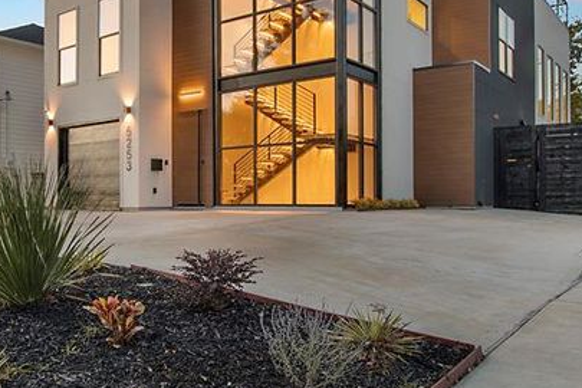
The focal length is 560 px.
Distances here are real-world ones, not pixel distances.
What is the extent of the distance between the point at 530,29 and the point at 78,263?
2354 cm

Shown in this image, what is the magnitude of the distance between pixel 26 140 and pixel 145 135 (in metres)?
7.80

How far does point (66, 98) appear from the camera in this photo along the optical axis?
17.1 metres

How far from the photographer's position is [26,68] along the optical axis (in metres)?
20.3

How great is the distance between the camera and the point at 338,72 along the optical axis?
46.5 ft

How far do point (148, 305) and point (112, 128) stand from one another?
41.4 feet

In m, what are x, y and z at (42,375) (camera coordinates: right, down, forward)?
(-1.55, 1.13, 3.27)

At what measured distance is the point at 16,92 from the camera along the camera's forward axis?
20.0 metres

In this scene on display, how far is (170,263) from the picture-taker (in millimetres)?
6585

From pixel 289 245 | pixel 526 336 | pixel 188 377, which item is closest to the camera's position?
pixel 188 377

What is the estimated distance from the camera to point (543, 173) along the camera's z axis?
676 inches

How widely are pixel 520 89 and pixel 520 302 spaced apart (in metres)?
18.3

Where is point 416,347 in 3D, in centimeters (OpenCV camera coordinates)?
(86, 110, 423)

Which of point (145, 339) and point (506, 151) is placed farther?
point (506, 151)

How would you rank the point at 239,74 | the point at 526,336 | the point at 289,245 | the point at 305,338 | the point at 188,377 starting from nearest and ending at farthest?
the point at 188,377 < the point at 305,338 < the point at 526,336 < the point at 289,245 < the point at 239,74

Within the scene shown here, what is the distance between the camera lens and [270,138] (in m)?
15.3

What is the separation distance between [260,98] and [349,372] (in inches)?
492

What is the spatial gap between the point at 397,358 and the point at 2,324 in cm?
298

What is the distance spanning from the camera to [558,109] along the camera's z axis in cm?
3040

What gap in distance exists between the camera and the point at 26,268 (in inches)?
170

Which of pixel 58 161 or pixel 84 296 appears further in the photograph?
pixel 58 161

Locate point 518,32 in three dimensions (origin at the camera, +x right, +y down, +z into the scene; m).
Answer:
(8.15, -5.98, 22.36)

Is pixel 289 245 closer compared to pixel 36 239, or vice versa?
pixel 36 239
